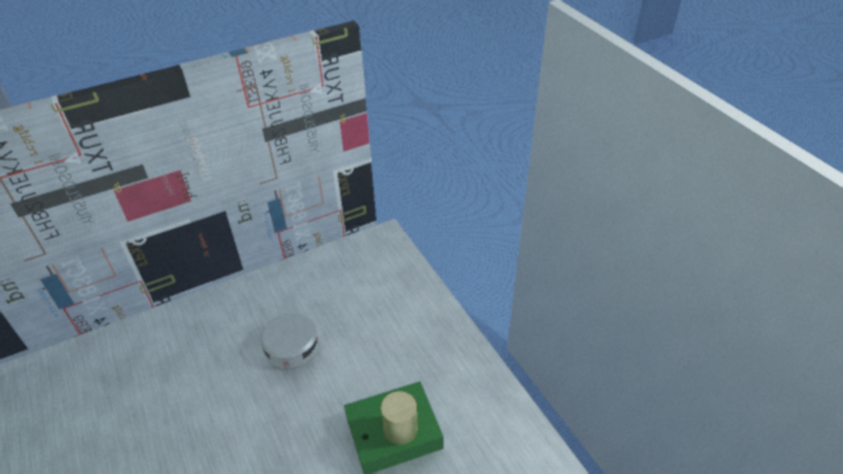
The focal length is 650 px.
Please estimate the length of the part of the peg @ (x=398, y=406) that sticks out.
Roughly 2.2 inches.

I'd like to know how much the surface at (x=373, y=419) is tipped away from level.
Roughly 0°.

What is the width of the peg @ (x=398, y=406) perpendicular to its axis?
Roughly 1.7 inches.

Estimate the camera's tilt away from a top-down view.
Roughly 46°.

